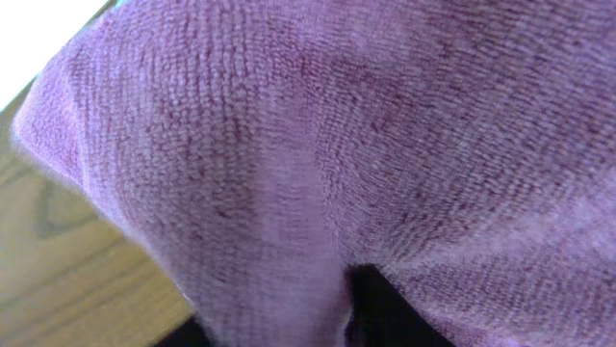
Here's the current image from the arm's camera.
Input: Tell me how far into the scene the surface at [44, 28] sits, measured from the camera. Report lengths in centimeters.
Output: 19.2
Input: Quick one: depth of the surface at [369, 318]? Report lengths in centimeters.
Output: 7.1
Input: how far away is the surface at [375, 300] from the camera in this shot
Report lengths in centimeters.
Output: 7.3
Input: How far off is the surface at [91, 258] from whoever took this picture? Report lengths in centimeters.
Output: 18.4
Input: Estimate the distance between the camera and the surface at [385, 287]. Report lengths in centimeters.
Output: 7.9
